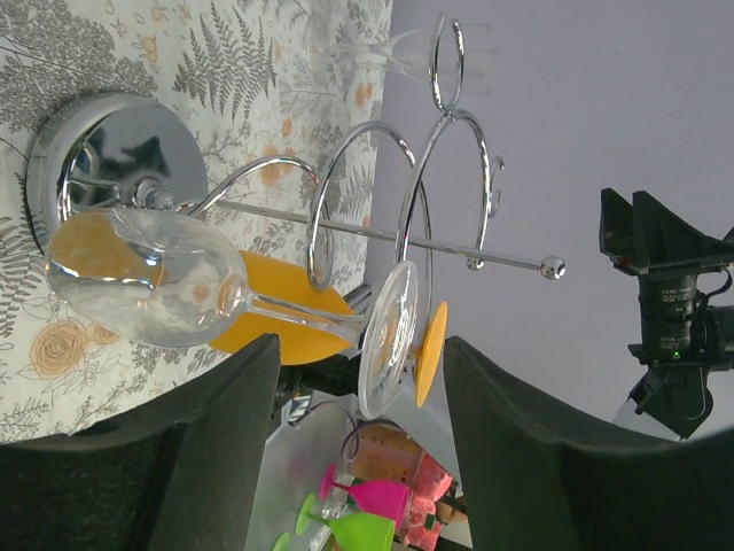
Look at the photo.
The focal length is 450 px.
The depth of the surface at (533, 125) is 0.794 meters.
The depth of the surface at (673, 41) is 0.697 meters.
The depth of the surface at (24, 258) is 0.274 meters.
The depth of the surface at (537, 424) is 0.073 meters.
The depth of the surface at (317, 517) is 0.861 meters.
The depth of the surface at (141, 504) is 0.058 meters.
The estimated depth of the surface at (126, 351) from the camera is 0.366 meters.
